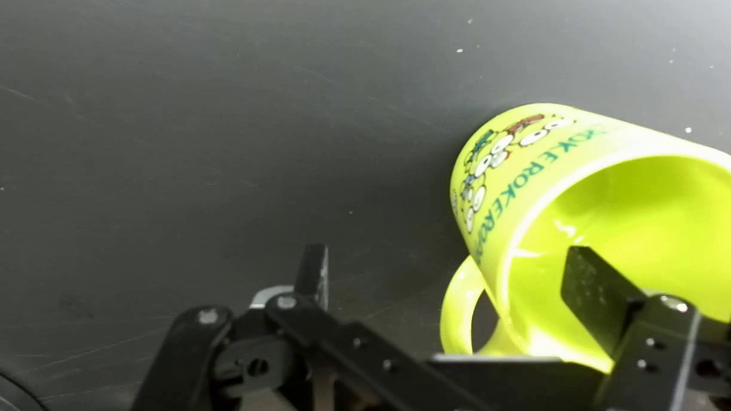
Q: depth from camera for the spot at (581, 107)
A: 216 mm
Q: Depth reading at the spot at (232, 336)?
A: 107 mm
Q: how far apart the mug at (531, 174) and the spot at (232, 336)
A: 102 mm
